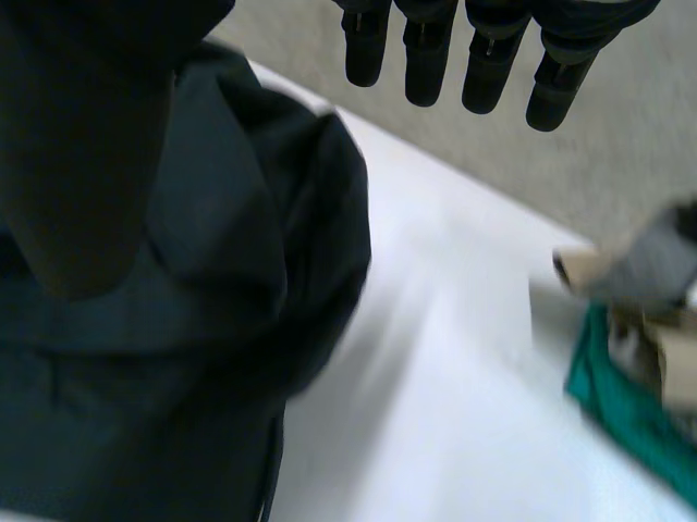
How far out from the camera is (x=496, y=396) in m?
0.323

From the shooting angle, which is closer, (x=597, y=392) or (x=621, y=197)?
(x=597, y=392)

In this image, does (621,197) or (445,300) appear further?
(621,197)

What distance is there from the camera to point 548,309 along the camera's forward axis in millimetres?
435

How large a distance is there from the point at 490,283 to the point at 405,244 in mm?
96

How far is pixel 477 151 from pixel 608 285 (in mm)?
406

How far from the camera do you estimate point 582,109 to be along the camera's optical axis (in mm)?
581

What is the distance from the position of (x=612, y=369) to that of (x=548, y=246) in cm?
25.0

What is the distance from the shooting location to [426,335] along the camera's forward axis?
0.346 meters

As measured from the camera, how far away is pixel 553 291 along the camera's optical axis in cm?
46.5

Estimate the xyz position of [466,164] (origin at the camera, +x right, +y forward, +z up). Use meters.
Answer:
(0.190, 0.669, 0.145)

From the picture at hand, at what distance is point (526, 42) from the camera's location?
0.568 metres

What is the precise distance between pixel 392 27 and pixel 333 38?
0.302 ft

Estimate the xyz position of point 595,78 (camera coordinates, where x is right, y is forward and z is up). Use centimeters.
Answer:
(33.0, 55.9, 23.5)

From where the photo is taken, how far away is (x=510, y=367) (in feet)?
1.156

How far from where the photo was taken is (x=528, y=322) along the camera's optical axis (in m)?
0.408

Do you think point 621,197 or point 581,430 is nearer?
point 581,430

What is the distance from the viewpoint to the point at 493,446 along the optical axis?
290mm

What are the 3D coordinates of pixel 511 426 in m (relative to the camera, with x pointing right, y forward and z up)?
(0.120, 0.307, -0.122)

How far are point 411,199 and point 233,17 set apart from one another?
435 mm

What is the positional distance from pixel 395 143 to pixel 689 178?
0.403 metres
